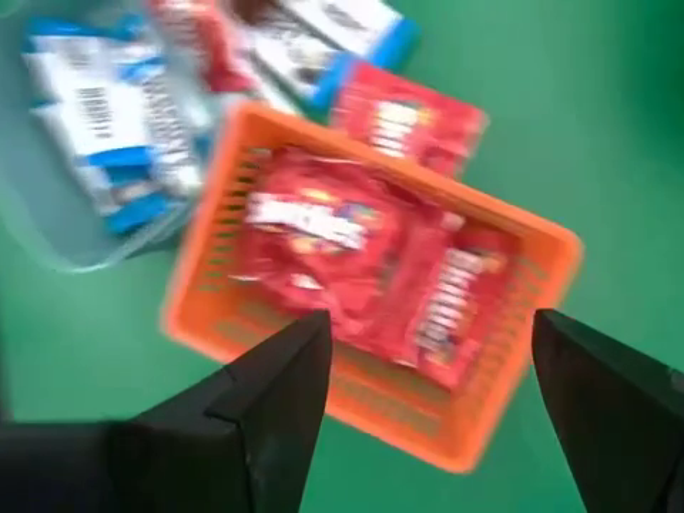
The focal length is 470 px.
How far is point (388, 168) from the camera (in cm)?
19.4
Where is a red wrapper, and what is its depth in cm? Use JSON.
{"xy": [419, 126], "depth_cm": 24.0}
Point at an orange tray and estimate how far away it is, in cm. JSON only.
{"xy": [439, 422], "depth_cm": 21.5}
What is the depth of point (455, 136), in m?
0.240
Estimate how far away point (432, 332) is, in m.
0.222
